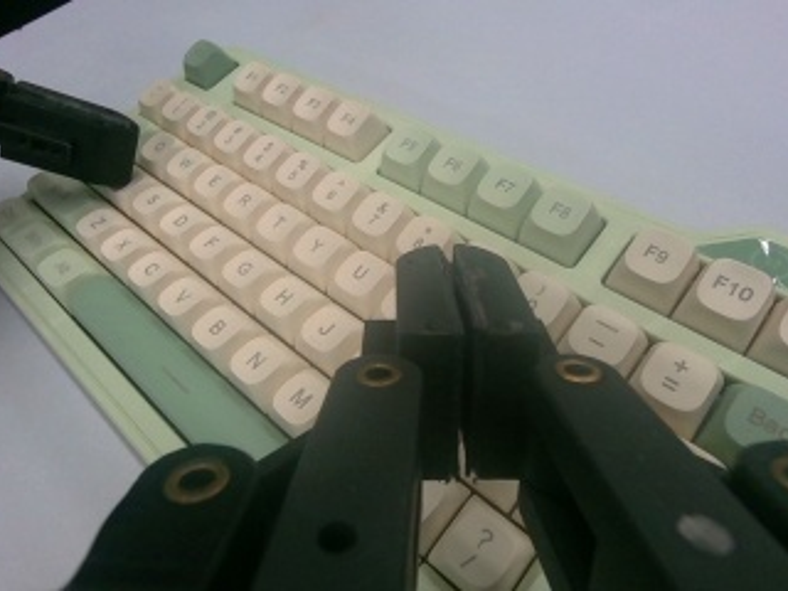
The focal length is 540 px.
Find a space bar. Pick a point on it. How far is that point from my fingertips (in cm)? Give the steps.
Where the fingertips would meet: pixel (450, 326), depth ≈ 11.2 cm
Space bar: pixel (200, 402), depth ≈ 14.5 cm
Forward = object depth − fingertip depth = 14.5 − 11.2 = 3.3 cm
Right of the fingertips ≈ -6.5 cm
Down from the fingertips ≈ 2.3 cm
Distance = √(forward² + right² + down²) = √(3.3² + (-6.5)² + 2.3²) = 7.6 cm
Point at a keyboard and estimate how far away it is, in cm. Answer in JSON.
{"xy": [195, 281], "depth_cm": 16.8}
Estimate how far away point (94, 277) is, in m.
0.179
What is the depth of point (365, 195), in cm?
17.3
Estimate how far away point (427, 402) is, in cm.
7.8
